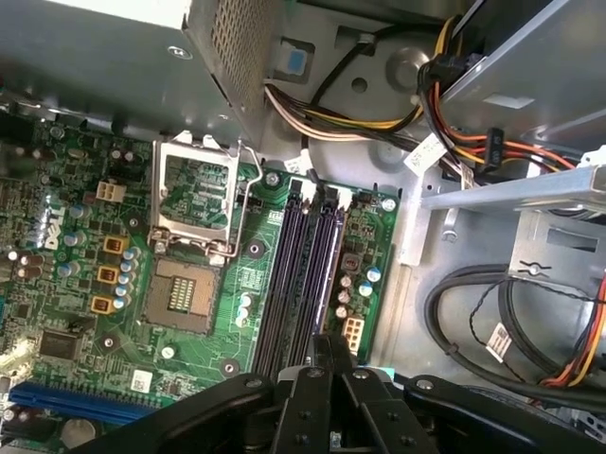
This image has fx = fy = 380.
> How far are the spot at pixel column 529, row 103 and the spot at pixel column 475, row 274 from each other?
Options: 54 centimetres | 11 centimetres | 18 centimetres | 32 centimetres
11 centimetres
> How far off is the spot at pixel column 475, row 274 from whoever took this picture?
Options: 48 centimetres | 23 centimetres
23 centimetres
> When you look at this photo, can you tell me which of the two, the spot at pixel column 388, row 281 or the spot at pixel column 529, row 103, is positioned farther away from the camera that took it?
Options: the spot at pixel column 529, row 103 | the spot at pixel column 388, row 281
the spot at pixel column 388, row 281
> Camera-to-spot at pixel column 397, row 97 range?
Options: 13 centimetres | 24 centimetres
24 centimetres
